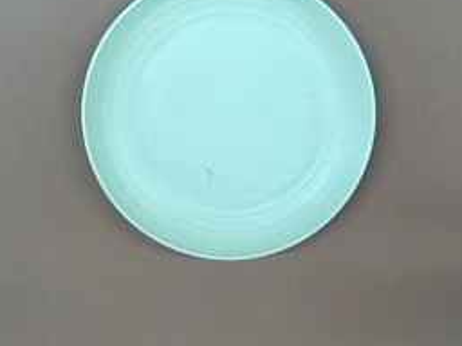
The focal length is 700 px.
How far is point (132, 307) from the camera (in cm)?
57.7
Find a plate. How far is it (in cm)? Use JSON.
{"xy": [230, 100], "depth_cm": 54.9}
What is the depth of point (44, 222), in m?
0.572
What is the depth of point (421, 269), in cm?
56.7
